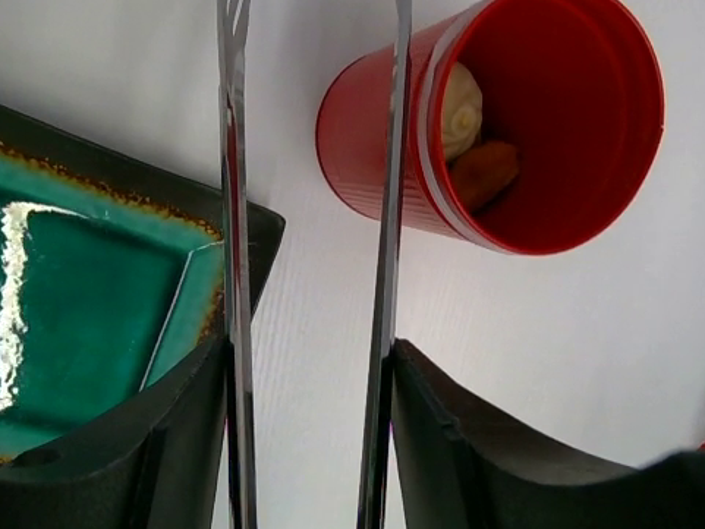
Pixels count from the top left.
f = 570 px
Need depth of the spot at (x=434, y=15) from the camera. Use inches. 14.2 in.
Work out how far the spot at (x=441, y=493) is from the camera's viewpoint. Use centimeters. 8.7 cm.
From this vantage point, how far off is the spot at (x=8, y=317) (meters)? 0.294 m.
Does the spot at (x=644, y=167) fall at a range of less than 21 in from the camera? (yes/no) Yes.
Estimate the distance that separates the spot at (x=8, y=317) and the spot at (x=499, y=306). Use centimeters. 31.4 cm.
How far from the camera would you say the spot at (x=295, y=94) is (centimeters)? 33.9 cm.
